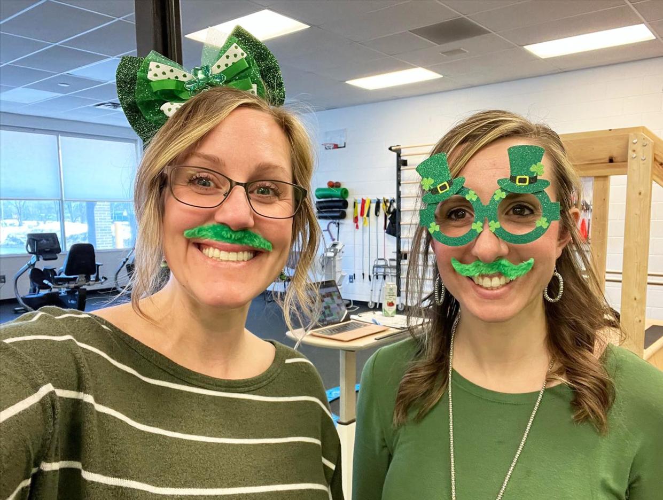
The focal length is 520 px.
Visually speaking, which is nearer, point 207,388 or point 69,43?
point 207,388

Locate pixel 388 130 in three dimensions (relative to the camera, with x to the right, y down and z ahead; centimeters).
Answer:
(75, -158, 694)

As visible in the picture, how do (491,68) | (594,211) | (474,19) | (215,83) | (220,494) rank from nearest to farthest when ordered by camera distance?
(220,494) → (215,83) → (594,211) → (474,19) → (491,68)

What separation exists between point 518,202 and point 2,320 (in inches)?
291

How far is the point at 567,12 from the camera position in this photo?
388 cm

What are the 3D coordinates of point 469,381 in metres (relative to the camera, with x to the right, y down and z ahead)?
(0.28, 0.27, 1.07)

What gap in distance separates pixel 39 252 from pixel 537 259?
759 cm

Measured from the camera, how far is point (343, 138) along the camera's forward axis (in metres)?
7.39

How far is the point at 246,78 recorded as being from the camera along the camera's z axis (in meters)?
1.09

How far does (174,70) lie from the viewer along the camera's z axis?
1.05 metres

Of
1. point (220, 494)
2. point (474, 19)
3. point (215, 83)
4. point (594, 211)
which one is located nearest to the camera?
point (220, 494)

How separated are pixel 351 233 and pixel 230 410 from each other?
652cm

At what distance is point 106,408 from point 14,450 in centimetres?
17

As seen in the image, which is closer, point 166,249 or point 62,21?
point 166,249

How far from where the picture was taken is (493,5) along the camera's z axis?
371 cm

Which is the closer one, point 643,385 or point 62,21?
point 643,385

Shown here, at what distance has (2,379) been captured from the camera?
658 mm

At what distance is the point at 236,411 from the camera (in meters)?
0.96

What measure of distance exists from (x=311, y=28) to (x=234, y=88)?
348cm

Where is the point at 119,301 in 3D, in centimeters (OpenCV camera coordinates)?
(-55, 13, 136)

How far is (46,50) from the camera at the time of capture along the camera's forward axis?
16.0 feet

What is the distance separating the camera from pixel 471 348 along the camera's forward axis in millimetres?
1089

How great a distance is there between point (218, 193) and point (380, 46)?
4177 millimetres
